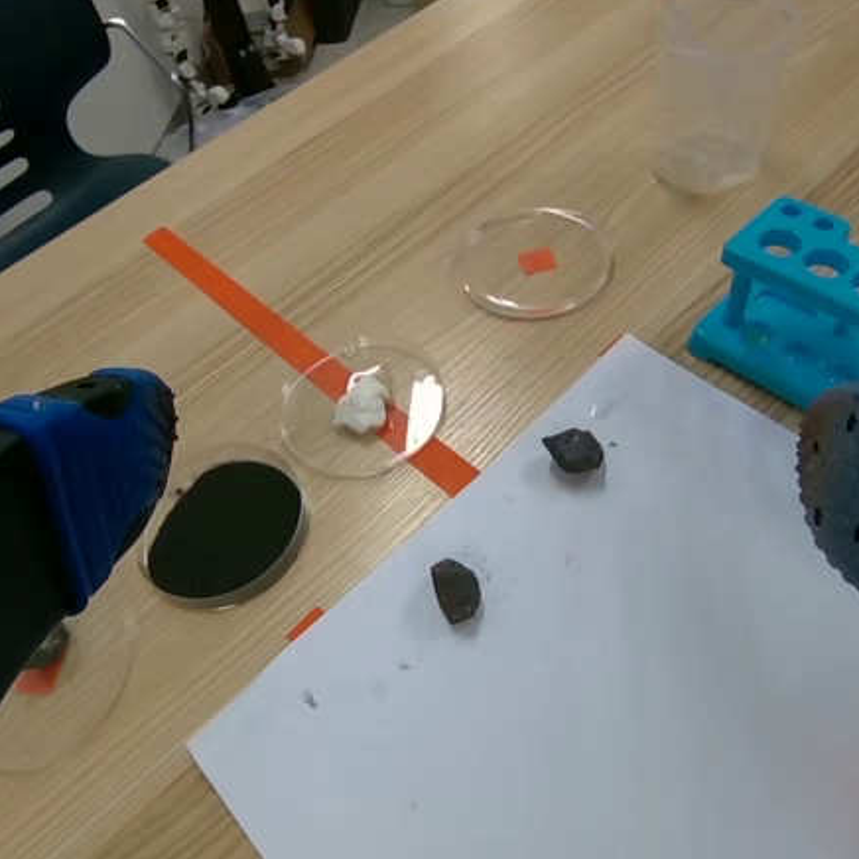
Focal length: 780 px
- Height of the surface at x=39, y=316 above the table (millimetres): 0
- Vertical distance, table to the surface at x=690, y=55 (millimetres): 91
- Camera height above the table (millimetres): 326
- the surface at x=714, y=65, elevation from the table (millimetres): 88
